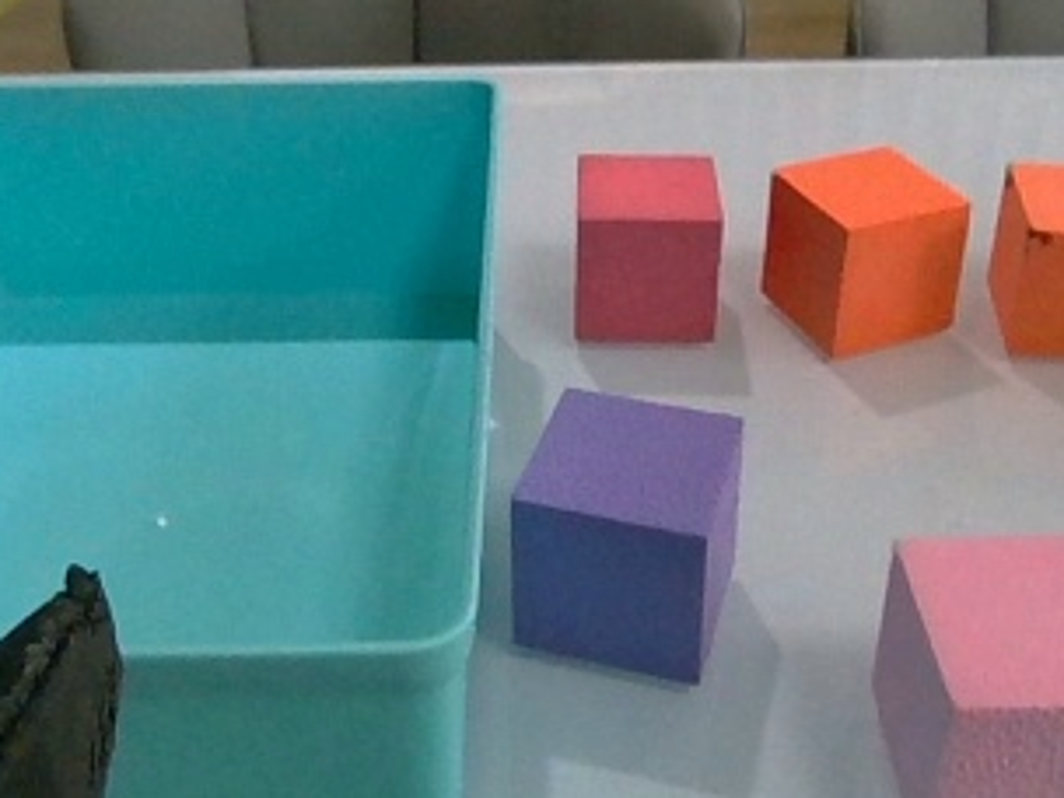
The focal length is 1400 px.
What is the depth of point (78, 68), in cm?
96.6
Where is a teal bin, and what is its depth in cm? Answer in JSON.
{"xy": [152, 337], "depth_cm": 58.8}
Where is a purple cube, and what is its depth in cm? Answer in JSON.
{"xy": [628, 495], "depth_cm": 40.2}
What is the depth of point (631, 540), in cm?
39.7
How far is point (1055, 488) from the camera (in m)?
0.503
